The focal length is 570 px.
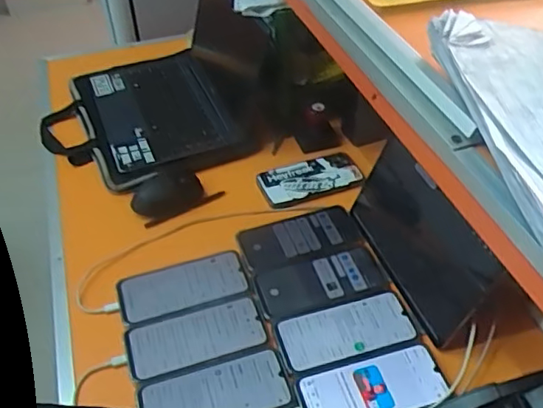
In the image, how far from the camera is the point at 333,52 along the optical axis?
661mm

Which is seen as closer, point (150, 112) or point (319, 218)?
point (319, 218)

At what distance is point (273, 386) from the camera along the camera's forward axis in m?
0.662

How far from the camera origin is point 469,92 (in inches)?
17.39

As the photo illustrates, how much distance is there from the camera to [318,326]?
72.2 centimetres

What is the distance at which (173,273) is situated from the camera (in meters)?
0.787

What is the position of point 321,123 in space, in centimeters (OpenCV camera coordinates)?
(9.0, -14.5, 103.7)

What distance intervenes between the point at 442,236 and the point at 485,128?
2.290 ft

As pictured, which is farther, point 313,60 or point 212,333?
point 313,60

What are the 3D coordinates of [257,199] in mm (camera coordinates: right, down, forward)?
(-22, -6, 904)

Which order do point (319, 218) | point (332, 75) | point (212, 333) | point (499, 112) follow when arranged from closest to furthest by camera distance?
point (499, 112)
point (212, 333)
point (319, 218)
point (332, 75)

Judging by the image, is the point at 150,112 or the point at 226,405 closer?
the point at 226,405

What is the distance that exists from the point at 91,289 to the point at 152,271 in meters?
0.083

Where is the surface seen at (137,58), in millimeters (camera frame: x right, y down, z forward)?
(-293, -319, 1256)

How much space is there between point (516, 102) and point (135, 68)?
918 millimetres

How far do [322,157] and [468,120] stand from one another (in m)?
0.490

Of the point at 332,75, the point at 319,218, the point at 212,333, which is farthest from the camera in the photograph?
the point at 332,75

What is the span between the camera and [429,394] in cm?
64.9

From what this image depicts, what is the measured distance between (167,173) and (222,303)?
27.7 centimetres

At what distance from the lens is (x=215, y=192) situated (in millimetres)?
923

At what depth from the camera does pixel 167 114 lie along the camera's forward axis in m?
1.074

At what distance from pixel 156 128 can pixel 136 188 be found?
15.2 cm

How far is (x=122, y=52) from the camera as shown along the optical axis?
125.7 centimetres
